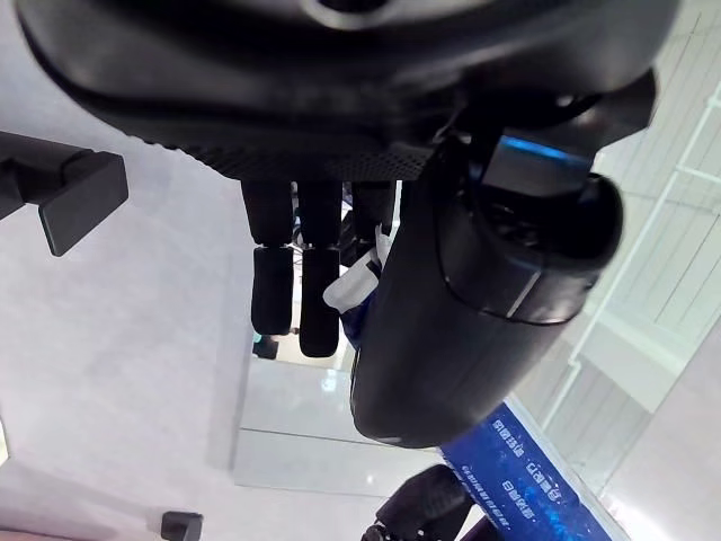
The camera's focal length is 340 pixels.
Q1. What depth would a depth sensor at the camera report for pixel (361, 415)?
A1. 86 millimetres

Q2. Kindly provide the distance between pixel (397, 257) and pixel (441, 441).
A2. 47 millimetres

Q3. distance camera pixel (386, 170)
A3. 86 millimetres

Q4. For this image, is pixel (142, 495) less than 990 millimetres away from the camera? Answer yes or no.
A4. yes

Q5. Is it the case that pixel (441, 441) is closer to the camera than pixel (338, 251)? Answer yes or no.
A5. yes

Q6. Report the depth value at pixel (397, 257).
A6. 65 millimetres

